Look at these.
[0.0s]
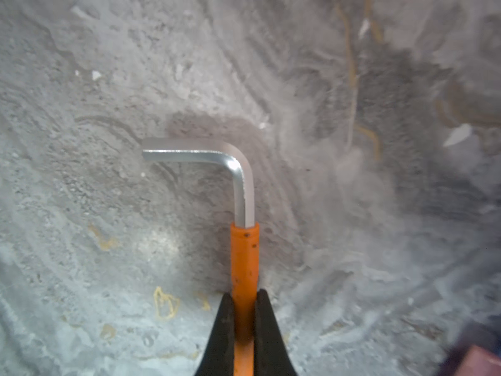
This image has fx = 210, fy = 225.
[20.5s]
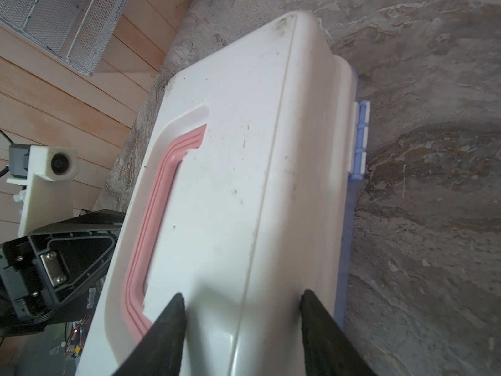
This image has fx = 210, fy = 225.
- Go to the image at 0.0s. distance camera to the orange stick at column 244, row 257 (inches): 3
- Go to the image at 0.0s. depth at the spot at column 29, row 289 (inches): 4
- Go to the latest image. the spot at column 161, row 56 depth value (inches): 25
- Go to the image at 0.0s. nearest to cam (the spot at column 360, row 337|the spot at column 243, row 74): spot at column 243, row 74
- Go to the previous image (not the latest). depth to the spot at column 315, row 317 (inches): 4
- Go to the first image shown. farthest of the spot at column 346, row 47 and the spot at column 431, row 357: spot at column 431, row 357
